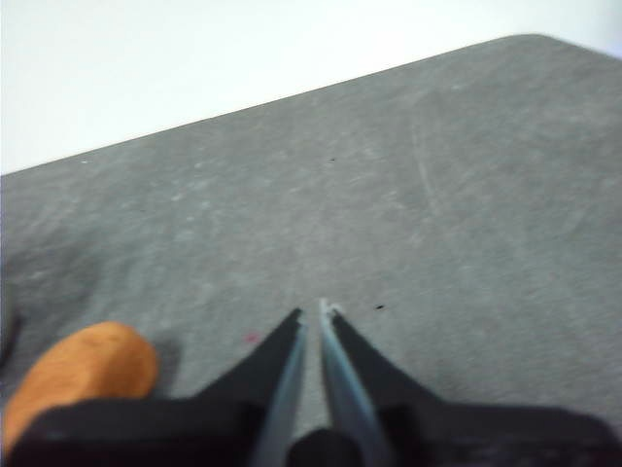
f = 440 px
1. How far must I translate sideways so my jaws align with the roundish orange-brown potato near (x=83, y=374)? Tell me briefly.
Approximately 124 mm left.
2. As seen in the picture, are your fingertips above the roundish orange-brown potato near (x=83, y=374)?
Yes.
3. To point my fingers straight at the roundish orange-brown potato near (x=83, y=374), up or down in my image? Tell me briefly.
Shift down.
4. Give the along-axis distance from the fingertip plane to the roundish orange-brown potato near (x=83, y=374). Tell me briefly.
The roundish orange-brown potato near (x=83, y=374) is 75 mm ahead.
